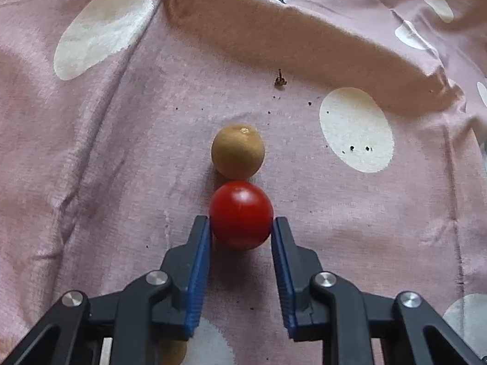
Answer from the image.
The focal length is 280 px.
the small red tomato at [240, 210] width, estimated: 0.027 m
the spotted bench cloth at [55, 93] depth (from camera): 0.124 m
